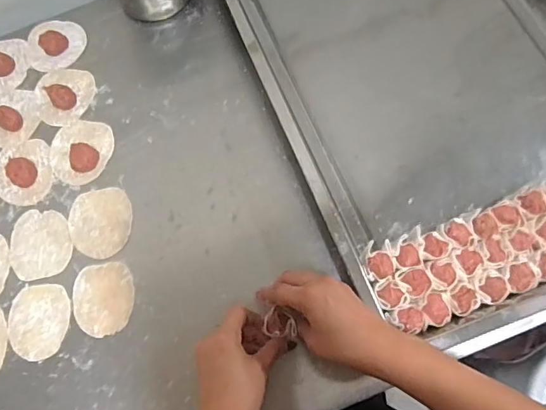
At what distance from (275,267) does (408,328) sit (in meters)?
0.15

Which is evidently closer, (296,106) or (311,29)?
(296,106)

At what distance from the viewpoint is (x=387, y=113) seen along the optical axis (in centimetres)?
57.6

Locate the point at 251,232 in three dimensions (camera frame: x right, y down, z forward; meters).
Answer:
(-0.027, 0.031, 0.527)

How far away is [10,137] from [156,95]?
0.637 feet

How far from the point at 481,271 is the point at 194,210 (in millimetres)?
309

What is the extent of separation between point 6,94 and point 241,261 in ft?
1.26

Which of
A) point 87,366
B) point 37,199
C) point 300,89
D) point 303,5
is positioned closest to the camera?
point 87,366

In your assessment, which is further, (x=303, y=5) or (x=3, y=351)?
(x=303, y=5)

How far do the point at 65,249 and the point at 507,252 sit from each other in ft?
1.56

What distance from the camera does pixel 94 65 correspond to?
0.59 metres

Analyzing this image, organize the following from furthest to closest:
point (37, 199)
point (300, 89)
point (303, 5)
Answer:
point (303, 5), point (300, 89), point (37, 199)

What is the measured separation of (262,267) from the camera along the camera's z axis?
0.51 metres

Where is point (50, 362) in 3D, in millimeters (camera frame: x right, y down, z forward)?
(-242, 170, 476)

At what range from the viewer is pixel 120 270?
504 mm

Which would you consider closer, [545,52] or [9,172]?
[9,172]

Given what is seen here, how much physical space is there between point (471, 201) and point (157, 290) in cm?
36.4

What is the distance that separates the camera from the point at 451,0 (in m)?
0.63

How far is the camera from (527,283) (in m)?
0.48

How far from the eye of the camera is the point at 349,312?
0.40 meters

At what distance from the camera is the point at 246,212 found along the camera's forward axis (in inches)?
21.09

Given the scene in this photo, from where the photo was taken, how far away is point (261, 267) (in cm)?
51.3

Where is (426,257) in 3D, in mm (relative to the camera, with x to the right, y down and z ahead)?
(154, 53, 487)
